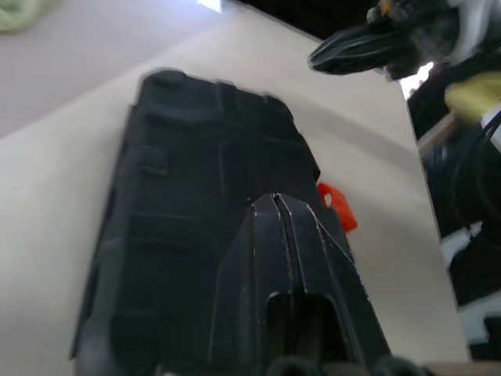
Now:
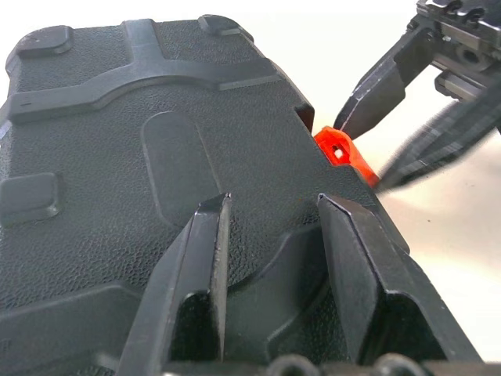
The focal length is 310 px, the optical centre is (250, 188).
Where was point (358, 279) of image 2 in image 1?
on the gripper
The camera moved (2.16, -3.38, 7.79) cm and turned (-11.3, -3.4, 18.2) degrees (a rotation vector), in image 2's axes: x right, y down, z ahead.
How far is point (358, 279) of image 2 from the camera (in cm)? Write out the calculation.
Same point in image 1: it moves with the camera, so can't triangulate
Depth ≈ 6.4 cm
